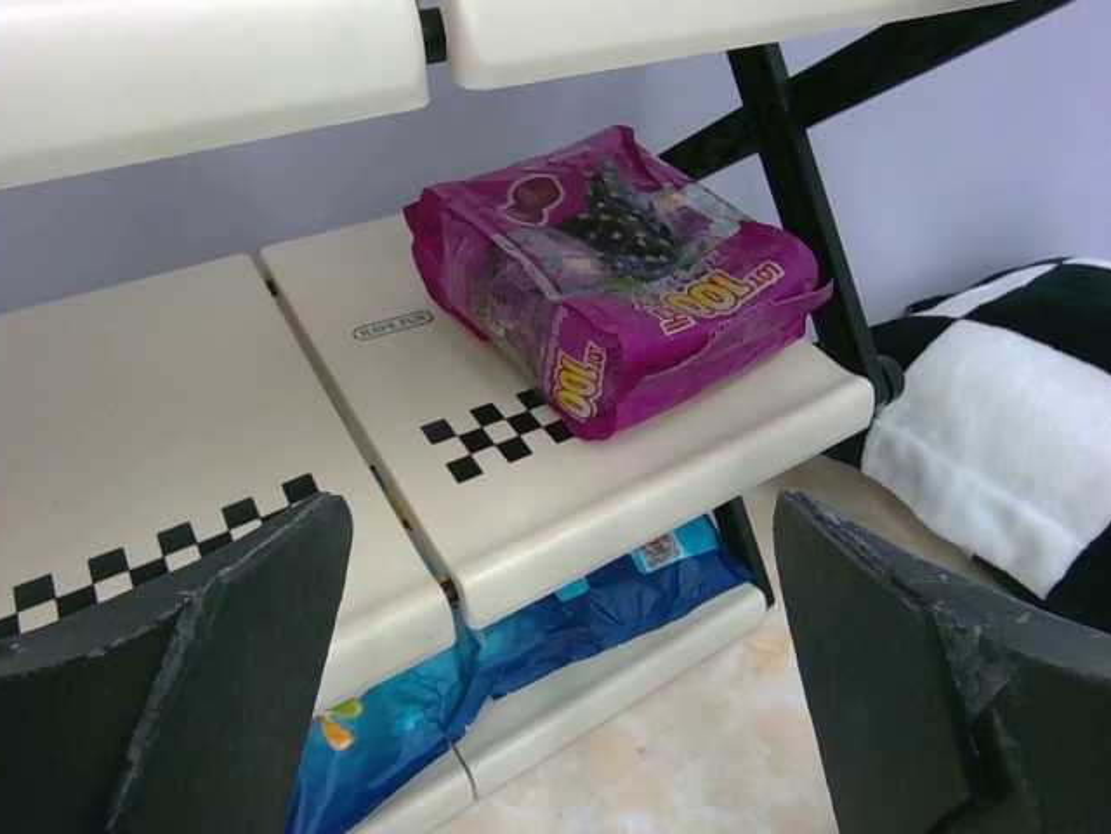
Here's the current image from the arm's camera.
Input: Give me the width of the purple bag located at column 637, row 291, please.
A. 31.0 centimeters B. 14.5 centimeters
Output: B
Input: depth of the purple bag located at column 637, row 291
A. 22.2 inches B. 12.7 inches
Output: B
